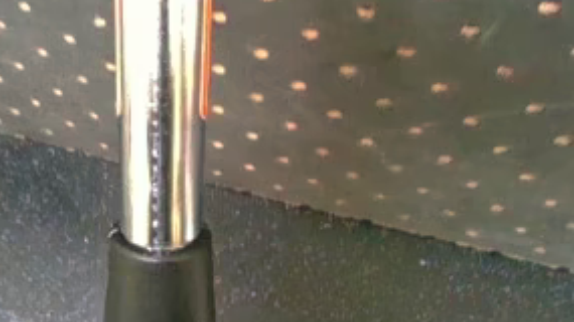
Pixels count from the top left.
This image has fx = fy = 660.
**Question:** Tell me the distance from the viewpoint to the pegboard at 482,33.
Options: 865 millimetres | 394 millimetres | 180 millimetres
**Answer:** 180 millimetres

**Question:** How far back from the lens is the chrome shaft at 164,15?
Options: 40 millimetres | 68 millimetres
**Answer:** 68 millimetres

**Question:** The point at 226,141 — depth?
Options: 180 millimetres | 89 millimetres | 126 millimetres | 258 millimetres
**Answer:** 258 millimetres

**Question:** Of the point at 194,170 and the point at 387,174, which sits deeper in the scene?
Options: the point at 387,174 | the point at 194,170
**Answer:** the point at 387,174

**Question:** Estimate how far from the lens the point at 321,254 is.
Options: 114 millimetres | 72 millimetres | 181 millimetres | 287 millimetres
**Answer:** 287 millimetres

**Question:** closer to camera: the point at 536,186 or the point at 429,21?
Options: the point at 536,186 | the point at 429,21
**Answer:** the point at 429,21

